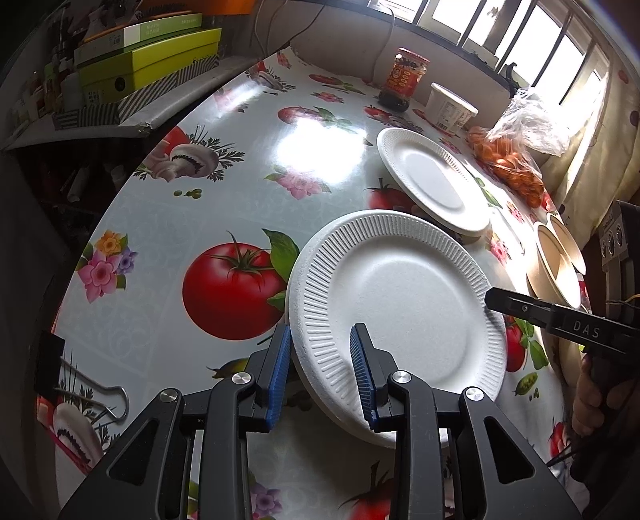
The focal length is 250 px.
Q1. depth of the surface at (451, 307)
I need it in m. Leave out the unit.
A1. 0.173

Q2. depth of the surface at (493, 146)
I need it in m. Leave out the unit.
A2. 0.370

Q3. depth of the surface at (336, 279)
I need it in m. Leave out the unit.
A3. 0.153

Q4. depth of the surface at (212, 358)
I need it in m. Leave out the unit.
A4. 0.123

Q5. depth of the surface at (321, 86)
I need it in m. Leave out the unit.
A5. 0.384

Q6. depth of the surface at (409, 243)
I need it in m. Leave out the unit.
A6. 0.187

